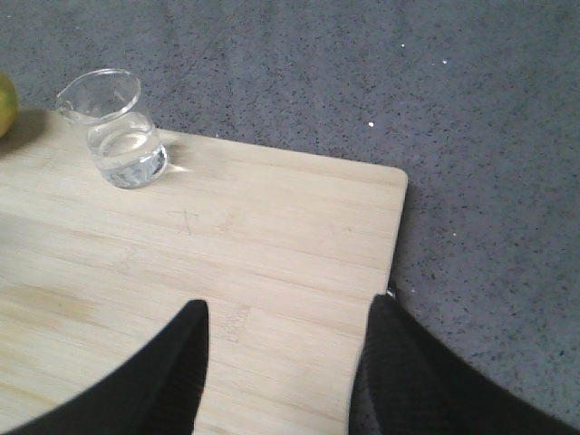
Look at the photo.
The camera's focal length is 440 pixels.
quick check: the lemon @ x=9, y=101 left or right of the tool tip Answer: left
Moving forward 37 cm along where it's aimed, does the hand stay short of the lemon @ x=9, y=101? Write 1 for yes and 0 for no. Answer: 0
